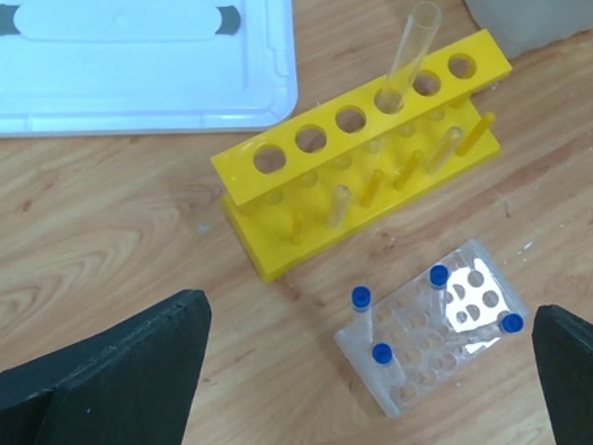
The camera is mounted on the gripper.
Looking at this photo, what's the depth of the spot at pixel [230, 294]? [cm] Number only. 45.3
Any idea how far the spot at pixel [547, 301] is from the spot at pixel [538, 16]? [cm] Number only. 23.1
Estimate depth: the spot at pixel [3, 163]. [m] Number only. 0.479
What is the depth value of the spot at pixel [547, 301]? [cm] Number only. 45.4
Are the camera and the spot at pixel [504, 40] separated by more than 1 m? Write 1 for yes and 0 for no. 0
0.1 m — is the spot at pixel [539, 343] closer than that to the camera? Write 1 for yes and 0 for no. 0
